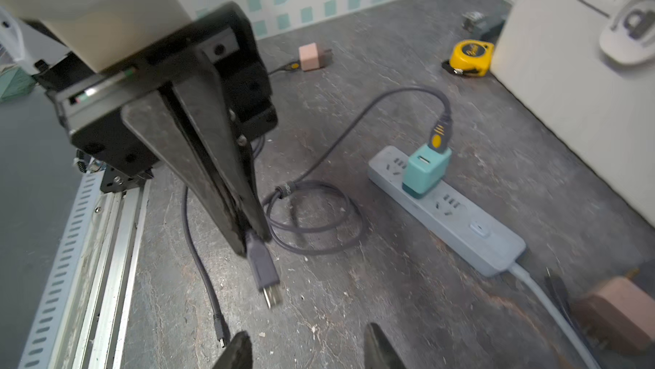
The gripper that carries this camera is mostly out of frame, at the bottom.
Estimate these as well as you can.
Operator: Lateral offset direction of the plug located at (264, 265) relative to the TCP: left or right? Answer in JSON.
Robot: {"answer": "left"}
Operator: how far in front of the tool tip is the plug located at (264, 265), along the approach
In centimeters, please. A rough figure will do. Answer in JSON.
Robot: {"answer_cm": 2}
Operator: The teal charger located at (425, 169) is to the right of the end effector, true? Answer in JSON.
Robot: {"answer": true}
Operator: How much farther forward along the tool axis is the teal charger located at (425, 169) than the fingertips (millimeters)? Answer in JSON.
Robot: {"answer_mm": 170}
